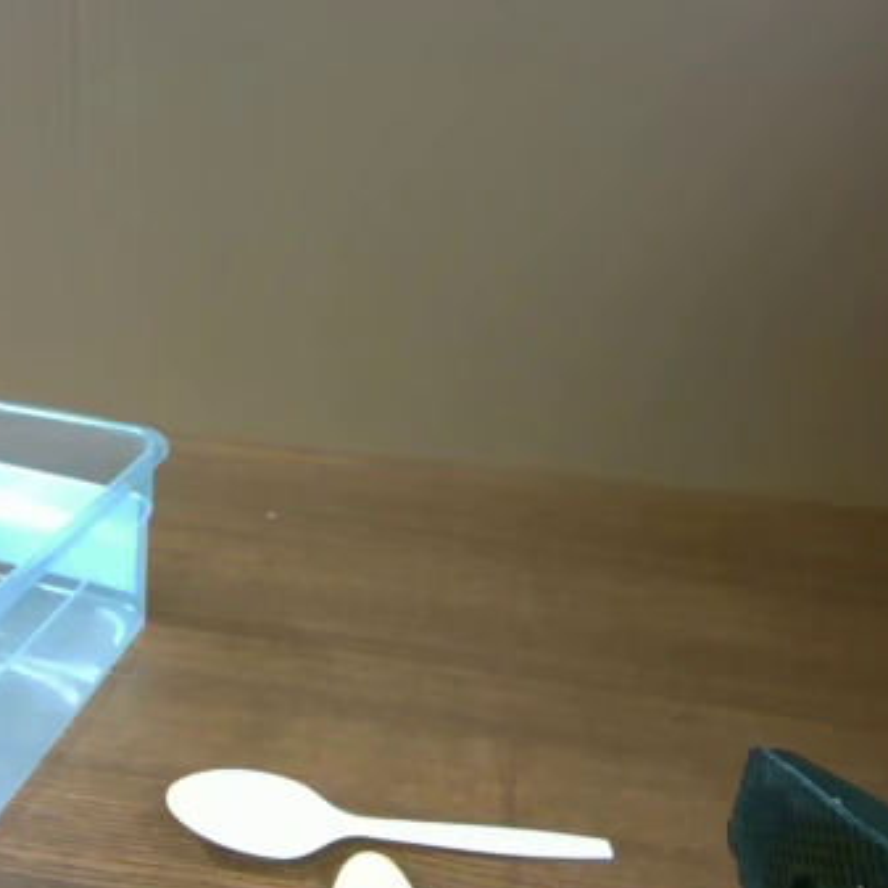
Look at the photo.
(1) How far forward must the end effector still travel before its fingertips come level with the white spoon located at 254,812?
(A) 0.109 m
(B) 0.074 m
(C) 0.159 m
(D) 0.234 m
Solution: C
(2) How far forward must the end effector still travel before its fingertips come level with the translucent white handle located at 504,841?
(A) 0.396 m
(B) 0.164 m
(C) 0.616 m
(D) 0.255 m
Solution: B
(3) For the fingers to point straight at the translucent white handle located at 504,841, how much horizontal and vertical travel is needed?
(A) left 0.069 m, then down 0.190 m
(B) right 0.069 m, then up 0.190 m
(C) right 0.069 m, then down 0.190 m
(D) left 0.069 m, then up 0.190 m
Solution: C
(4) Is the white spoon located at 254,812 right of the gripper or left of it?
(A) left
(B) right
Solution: A
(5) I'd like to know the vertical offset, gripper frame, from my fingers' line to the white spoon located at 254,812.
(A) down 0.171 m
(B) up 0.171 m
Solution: A
